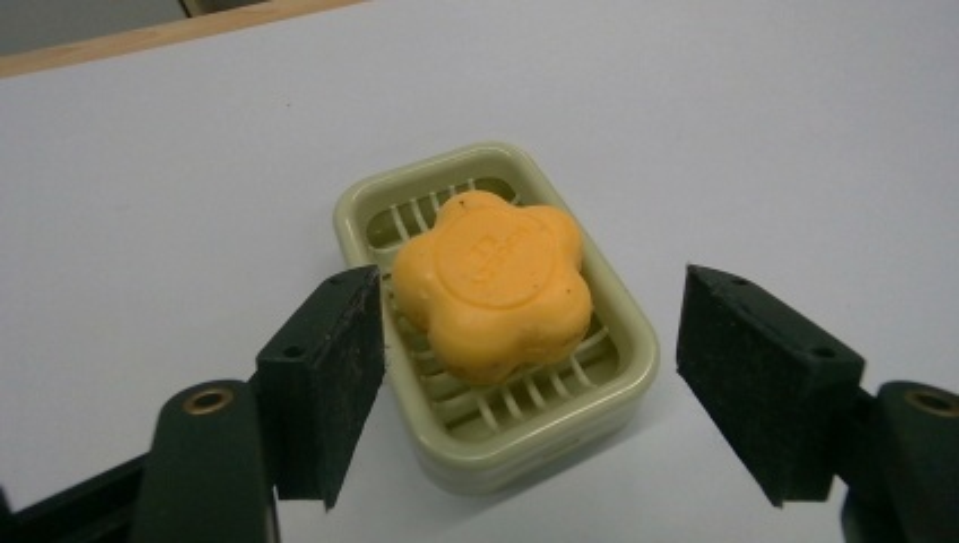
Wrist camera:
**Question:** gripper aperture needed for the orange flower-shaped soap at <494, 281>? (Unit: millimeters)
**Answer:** Around 62 millimeters across.

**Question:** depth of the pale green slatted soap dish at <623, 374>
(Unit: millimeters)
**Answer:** The depth is 152 millimeters.

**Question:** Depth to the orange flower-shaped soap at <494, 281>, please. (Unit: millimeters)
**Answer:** It's roughly 146 millimeters from the lens.

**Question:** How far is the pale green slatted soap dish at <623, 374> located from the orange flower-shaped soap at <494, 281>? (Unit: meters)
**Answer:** The distance is about 0.050 meters.

